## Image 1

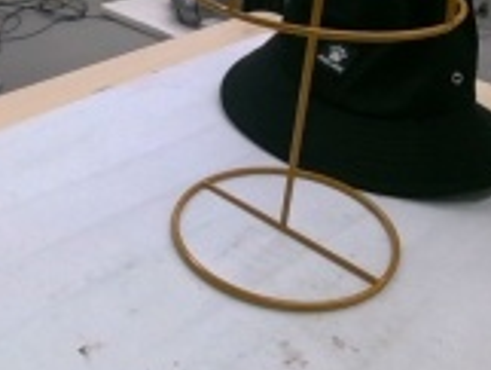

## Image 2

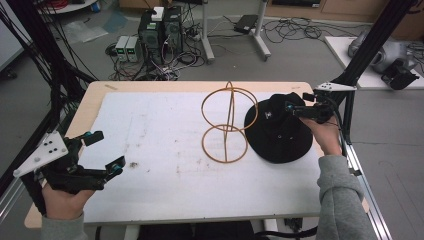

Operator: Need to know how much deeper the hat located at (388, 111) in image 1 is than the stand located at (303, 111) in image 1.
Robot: 5.2 inches
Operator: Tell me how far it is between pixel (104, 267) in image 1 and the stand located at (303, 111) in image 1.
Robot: 6.5 inches
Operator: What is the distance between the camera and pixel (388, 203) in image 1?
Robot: 20.7 inches
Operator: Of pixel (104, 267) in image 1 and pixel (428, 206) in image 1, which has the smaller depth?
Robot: pixel (104, 267) in image 1
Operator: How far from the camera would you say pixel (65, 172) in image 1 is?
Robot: 20.4 inches
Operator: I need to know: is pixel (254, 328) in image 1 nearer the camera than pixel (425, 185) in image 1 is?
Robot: yes
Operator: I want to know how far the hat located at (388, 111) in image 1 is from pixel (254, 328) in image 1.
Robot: 9.8 inches
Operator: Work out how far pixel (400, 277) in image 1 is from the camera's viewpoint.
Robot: 18.0 inches
